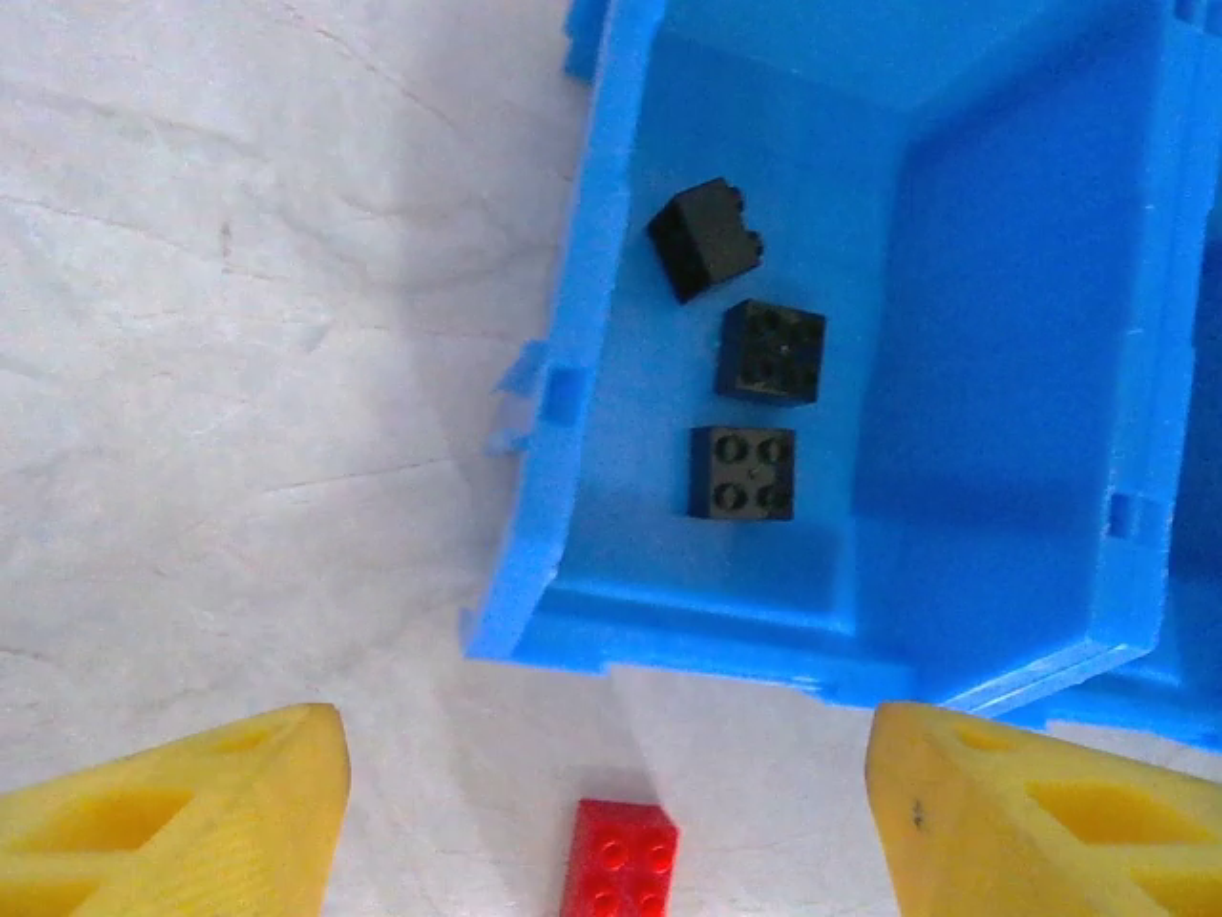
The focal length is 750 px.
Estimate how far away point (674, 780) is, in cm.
27.1
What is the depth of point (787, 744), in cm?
28.2
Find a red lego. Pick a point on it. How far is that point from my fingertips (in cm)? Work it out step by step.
Where the fingertips would meet: at (606, 744), depth: about 9.3 cm
Red lego: at (625, 845), depth: about 24.4 cm
Ahead = object depth - fingertip depth = 24.4 - 9.3 = 15.1 cm
Right of the fingertips: about 0.7 cm
Down from the fingertips: about 9.0 cm
Total distance = sqrt(ahead^2 + right^2 + down^2) = sqrt(15.1^2 + 0.7^2 + 9.0^2) = 17.6 cm
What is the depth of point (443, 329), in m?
0.256
